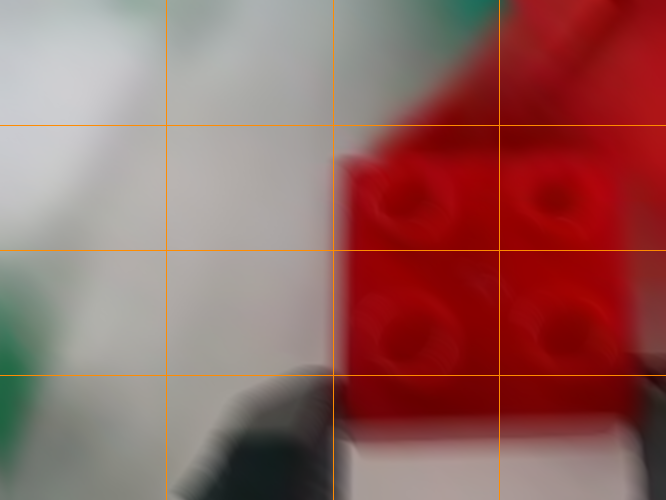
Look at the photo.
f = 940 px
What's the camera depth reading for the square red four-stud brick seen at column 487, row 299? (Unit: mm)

96 mm

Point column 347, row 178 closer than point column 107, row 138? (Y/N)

Y

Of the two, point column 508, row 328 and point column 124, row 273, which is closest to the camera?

Point column 508, row 328

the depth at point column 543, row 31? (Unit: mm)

146 mm

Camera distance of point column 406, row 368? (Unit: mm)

95 mm

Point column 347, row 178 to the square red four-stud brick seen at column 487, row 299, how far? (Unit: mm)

21 mm

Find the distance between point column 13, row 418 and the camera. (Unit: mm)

168 mm

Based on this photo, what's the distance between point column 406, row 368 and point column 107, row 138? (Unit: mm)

130 mm

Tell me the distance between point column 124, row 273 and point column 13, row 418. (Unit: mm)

36 mm

